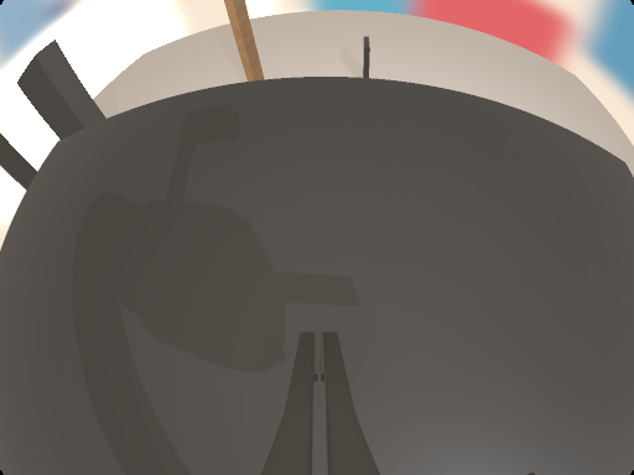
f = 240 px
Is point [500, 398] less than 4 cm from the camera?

no

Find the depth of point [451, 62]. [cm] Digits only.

159.7

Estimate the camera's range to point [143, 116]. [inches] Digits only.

9.4

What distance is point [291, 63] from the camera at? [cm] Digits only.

164.4

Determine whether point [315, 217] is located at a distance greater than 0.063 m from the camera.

yes

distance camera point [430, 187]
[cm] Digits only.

14.6

